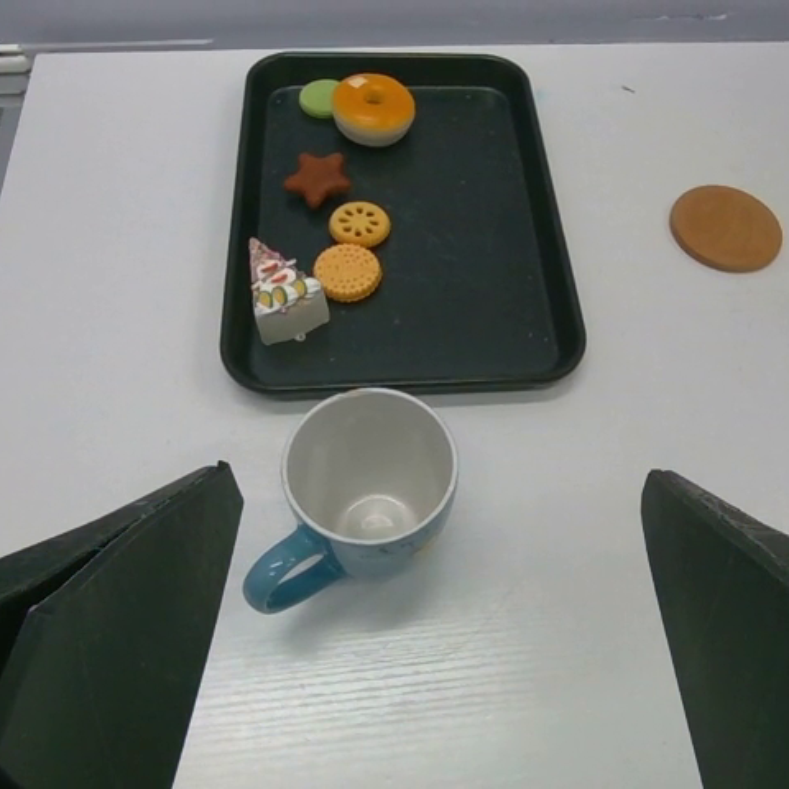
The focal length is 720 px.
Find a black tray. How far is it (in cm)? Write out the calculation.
Location: (467, 324)
Opposite edges: (232, 224), (559, 224)
Size in pixels = 559 - 232 = 327 px
True size ≈ 24.1 cm
Depth = focal length * true size / size in pixels = 720 * 24.1 / 327 = 53.1 cm
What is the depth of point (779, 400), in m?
0.495
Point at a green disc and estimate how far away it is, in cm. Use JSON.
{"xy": [318, 94], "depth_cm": 60.3}
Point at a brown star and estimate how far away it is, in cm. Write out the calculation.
Location: (318, 181)
Opposite edges: (291, 191), (342, 161)
Size in pixels = sqrt((342 - 291)^2 + (191 - 161)^2) = 59 px
True size ≈ 4.7 cm
Depth = focal length * true size / size in pixels = 720 * 4.7 / 59 = 57.4 cm
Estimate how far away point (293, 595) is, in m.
0.342
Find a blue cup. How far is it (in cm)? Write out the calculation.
Location: (370, 464)
Opposite edges: (335, 581), (394, 391)
Size in pixels = sqrt((394 - 335)^2 + (581 - 391)^2) = 199 px
True size ≈ 10.2 cm
Depth = focal length * true size / size in pixels = 720 * 10.2 / 199 = 36.9 cm
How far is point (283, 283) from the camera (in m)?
0.465
